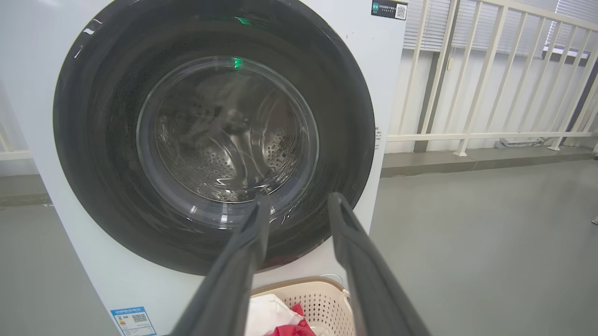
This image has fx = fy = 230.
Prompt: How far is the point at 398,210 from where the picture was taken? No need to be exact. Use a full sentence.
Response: From the viewpoint of this photo, the point at 398,210 is 119 cm away.

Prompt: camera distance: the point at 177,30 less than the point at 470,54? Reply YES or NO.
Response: YES

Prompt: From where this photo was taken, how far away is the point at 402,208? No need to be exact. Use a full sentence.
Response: The camera is separated from the point at 402,208 by 121 cm.

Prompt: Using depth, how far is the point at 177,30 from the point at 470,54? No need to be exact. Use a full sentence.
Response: A straight line from the point at 177,30 to the point at 470,54 would be 193 cm long.

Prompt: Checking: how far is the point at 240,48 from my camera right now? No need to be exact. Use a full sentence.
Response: The point at 240,48 is at a depth of 33 cm.

